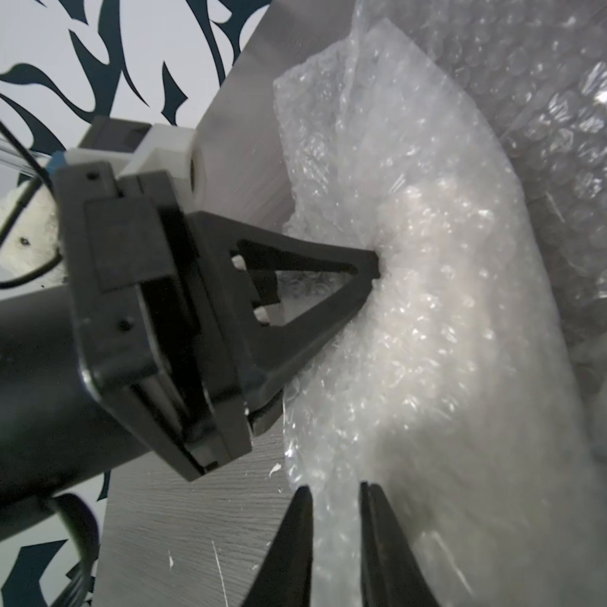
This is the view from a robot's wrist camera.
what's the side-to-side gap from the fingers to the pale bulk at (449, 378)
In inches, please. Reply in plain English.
Centering the tool tip on the pale bulk at (449, 378) calls for a sideways translation of 1.2 in to the right.
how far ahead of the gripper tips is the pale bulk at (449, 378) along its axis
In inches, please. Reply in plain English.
Ignoring sideways offset, the pale bulk at (449, 378) is ahead of the fingertips along the gripper's pointing direction by 0.7 in.
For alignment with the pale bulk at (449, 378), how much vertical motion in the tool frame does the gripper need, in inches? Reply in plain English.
In the wrist view, the vertical jog that puts the tool tip in line with the pale bulk at (449, 378) is 1.0 in up.
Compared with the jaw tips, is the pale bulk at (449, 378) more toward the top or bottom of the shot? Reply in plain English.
The pale bulk at (449, 378) is nearer the top of the shot than the jaw tips.
